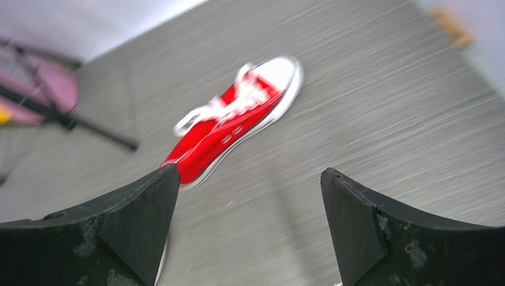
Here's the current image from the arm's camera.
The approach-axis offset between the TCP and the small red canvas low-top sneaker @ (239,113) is 175mm.
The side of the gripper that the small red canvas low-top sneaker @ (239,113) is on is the left.
